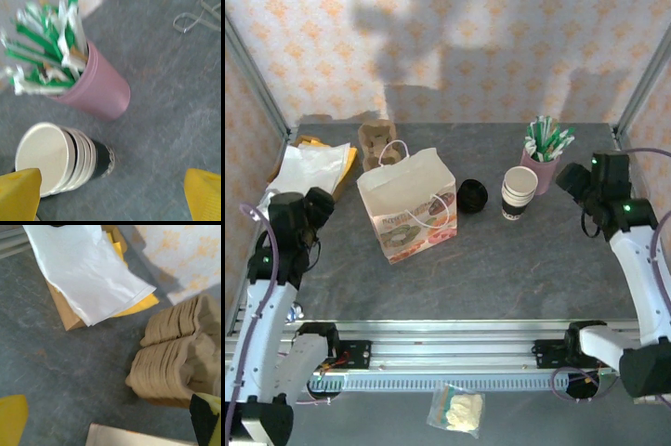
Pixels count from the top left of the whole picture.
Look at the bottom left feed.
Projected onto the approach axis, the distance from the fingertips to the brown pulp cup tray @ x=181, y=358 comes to 16.3 centimetres.
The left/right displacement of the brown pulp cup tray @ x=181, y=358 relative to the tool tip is 11.1 centimetres right.
